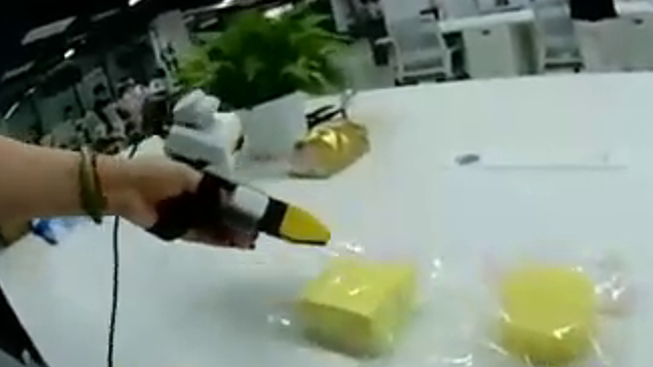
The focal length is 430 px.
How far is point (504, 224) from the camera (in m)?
0.467
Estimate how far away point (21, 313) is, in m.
0.534
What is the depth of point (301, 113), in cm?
90.9
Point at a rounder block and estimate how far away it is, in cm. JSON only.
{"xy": [547, 311], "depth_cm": 27.7}
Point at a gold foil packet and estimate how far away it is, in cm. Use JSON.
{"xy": [329, 144], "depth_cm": 74.2}
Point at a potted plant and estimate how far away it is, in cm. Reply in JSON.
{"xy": [263, 59], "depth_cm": 81.3}
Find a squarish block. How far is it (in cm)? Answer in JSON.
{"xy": [359, 301], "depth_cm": 34.4}
